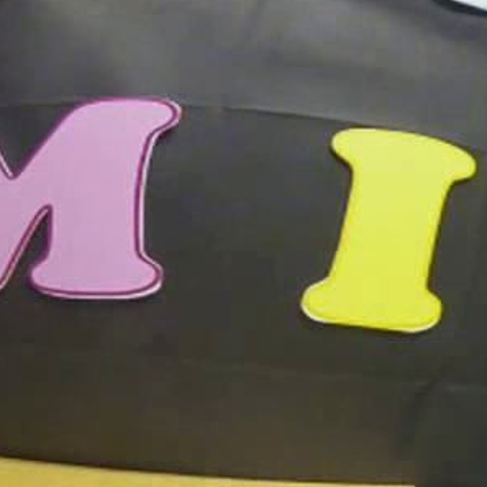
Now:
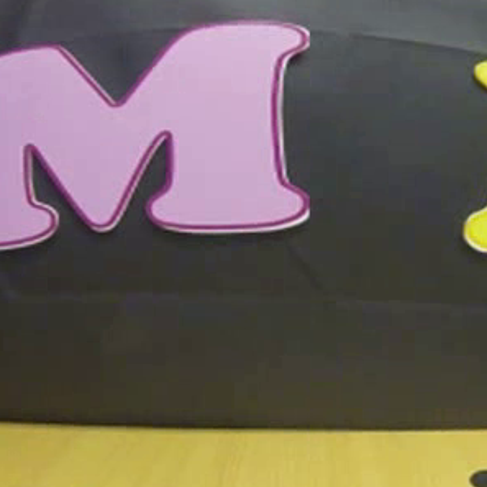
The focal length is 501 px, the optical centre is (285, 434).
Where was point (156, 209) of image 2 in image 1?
[35, 274]
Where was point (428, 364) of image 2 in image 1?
[270, 422]
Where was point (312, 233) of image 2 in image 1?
[163, 301]
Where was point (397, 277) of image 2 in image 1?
[238, 342]
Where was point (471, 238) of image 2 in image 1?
[308, 308]
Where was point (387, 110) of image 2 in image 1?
[237, 184]
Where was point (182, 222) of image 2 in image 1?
[56, 287]
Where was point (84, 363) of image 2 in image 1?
out of view
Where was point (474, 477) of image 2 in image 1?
out of view
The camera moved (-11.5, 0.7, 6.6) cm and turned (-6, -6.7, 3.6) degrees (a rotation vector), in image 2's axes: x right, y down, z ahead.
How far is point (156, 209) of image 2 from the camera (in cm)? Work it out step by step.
Match in image 1: (35, 274)
Lens distortion: too large to triangulate
Estimated depth ≈ 42.2 cm
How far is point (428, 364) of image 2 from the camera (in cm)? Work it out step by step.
Match in image 1: (270, 422)
Lens distortion: too large to triangulate
Estimated depth ≈ 55.6 cm
